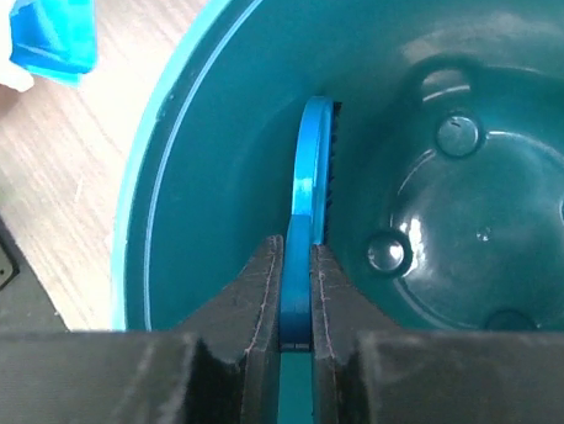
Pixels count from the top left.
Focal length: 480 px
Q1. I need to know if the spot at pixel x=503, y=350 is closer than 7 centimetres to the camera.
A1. yes

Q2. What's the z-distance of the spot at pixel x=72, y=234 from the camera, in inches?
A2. Roughly 19.9 inches.

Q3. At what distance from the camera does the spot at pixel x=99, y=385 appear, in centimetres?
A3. Somewhere near 3.3 centimetres.

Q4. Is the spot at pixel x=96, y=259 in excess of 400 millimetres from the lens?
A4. yes

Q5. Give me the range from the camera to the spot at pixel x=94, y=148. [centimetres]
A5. Its depth is about 49.4 centimetres.

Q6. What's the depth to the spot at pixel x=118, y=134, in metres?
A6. Roughly 0.483 metres.

